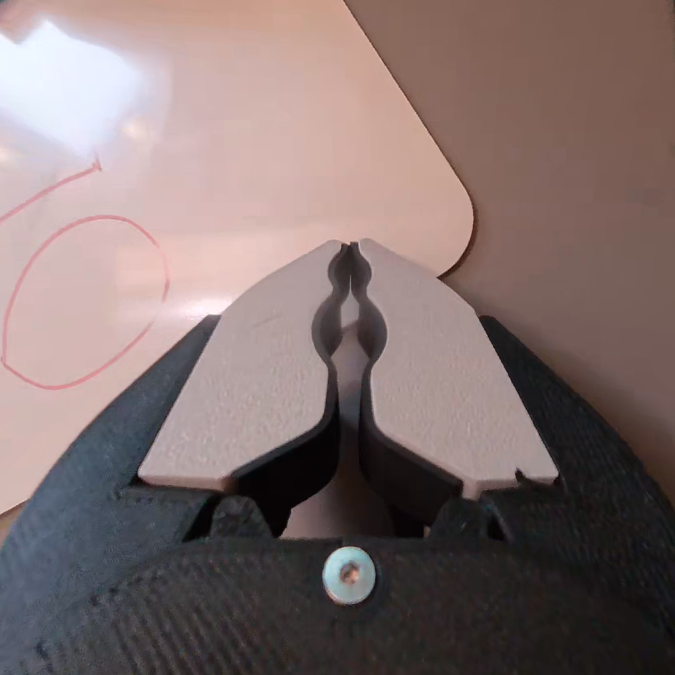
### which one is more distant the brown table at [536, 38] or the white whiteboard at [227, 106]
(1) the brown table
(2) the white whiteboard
2

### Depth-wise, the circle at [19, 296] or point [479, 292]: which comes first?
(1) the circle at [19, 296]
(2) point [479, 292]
2

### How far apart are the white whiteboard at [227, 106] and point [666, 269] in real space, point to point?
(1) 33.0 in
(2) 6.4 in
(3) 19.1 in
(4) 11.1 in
2

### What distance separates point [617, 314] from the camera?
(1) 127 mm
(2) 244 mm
1

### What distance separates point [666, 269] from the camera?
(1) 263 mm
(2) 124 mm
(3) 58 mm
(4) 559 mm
2

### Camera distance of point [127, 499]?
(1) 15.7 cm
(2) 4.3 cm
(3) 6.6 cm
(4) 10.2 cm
3

